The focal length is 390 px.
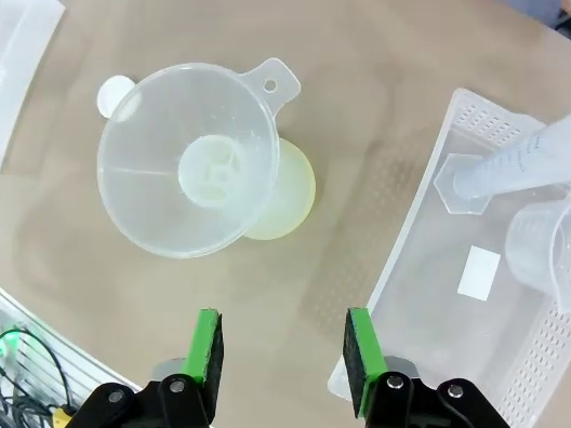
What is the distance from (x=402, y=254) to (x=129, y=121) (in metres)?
0.288

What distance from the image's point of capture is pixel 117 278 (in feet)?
1.420

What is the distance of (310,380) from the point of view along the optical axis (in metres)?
0.395

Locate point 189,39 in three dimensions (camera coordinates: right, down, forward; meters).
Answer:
(-0.110, -0.206, 0.421)

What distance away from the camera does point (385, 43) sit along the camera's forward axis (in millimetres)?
387

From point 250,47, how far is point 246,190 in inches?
9.96

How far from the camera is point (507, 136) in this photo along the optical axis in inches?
13.00

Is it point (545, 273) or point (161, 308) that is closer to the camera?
point (545, 273)

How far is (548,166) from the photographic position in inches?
6.82

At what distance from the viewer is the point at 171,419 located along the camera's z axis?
0.083 metres

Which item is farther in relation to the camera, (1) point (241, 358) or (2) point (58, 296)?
(2) point (58, 296)

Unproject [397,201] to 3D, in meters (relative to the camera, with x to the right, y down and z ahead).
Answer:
(0.113, -0.013, 0.385)

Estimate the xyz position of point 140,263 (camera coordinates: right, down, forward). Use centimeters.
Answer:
(-16.7, 5.6, 42.8)

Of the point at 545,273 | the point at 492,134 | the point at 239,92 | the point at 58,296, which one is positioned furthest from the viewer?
the point at 58,296

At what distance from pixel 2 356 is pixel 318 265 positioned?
0.682m

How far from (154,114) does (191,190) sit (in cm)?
5.6

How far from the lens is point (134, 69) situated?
432 mm

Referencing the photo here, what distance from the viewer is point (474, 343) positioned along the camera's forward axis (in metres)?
0.367

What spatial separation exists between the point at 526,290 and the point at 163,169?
37.2 centimetres

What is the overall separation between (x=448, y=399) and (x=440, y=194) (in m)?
0.316

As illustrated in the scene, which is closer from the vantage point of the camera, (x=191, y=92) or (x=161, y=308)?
(x=191, y=92)

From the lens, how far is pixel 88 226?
44.0 cm

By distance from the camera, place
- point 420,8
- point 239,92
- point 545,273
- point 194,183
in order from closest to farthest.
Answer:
point 239,92, point 194,183, point 545,273, point 420,8
